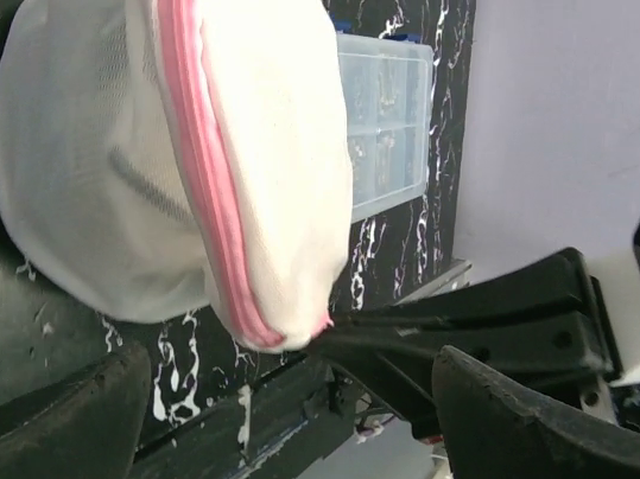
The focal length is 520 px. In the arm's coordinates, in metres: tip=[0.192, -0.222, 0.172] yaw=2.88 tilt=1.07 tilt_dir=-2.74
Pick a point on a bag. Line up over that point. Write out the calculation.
Bag: pixel (227, 234)
Going straight down, the gripper lands at: (9, 267)
Error right in the image ≈ 0.004 m
Error up in the image ≈ 0.030 m
Image right, in the arm's axes = (cos(yaw), sin(yaw)) = (cos(2.88), sin(2.88)) = (-0.966, 0.259)
Image up, in the arm's axes = (-sin(yaw), cos(yaw)) = (-0.259, -0.966)
Move = error right × image right + error up × image up = 0.004 × (-0.966, 0.259) + 0.030 × (-0.259, -0.966) = (-0.012, -0.028) m
New position = tip + move = (0.192, -0.222) + (-0.012, -0.028) = (0.180, -0.250) m
Length of the move = √((-0.012)² + (-0.028)²) = 0.030 m
Lined up to begin with (within 0.02 m)? 0.030 ≥ 0.02, so no
